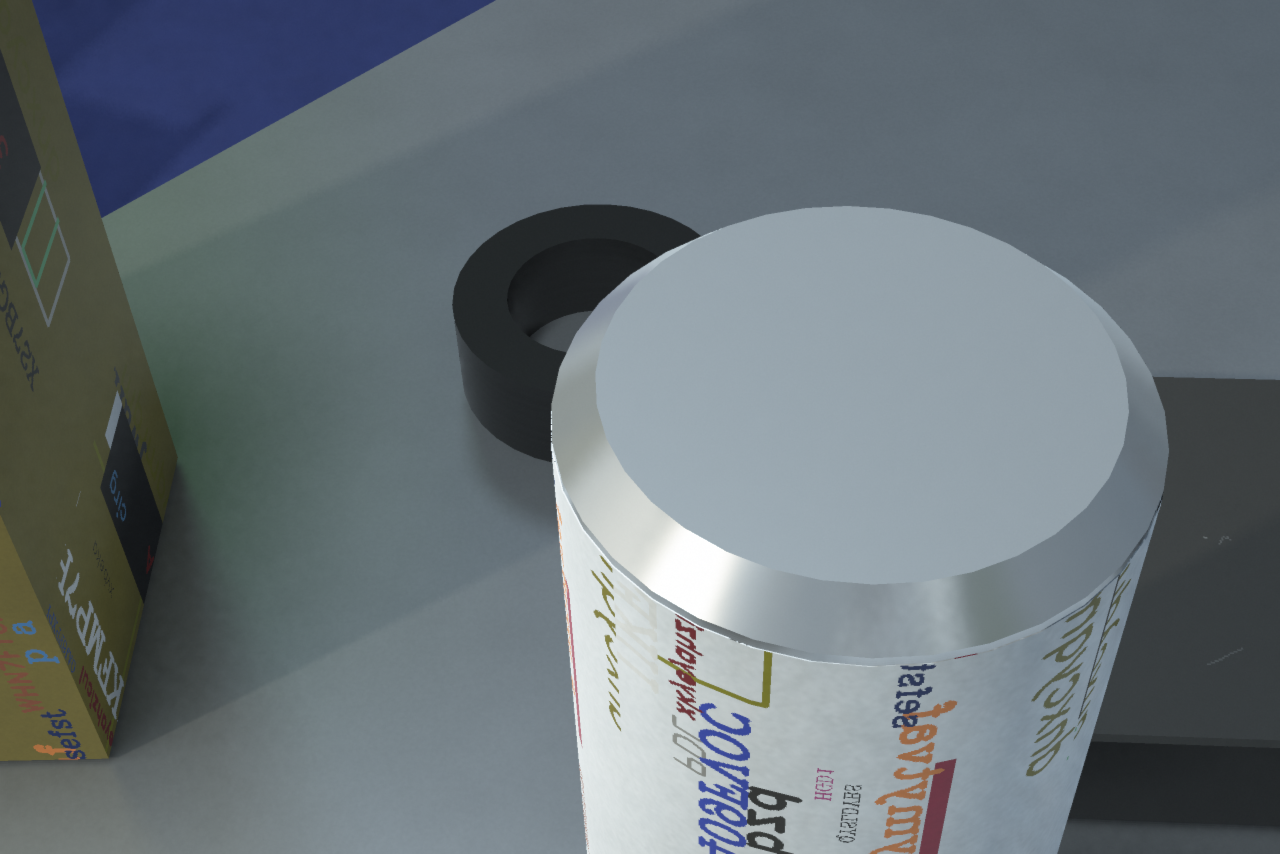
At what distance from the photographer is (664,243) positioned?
337mm

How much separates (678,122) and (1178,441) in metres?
0.147

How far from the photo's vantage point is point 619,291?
16.0 cm

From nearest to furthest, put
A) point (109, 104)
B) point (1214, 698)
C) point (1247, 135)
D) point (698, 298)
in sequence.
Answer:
point (698, 298)
point (1214, 698)
point (1247, 135)
point (109, 104)

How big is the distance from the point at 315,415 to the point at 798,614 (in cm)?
21.3

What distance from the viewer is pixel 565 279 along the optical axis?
344mm

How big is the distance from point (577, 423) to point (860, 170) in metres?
0.244

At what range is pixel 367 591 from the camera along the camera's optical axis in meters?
0.304

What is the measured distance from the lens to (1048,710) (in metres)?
0.148

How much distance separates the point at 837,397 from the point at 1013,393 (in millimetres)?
15

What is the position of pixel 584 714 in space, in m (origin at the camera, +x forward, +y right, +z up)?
(0.170, -0.005, -0.028)

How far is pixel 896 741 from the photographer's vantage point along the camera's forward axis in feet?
0.468

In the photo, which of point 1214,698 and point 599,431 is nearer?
point 599,431

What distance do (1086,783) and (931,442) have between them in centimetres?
13.7

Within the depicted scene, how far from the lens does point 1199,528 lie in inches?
11.04

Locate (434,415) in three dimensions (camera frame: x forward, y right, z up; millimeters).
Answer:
(333, -39, 2)

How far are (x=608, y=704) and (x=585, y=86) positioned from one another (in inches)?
10.46

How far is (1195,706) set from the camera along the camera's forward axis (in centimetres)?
25.7

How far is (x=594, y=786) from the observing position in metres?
0.177

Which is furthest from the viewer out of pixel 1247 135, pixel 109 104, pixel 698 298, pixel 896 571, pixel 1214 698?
pixel 109 104

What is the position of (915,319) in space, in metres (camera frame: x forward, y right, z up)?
(0.154, 0.024, 0.009)
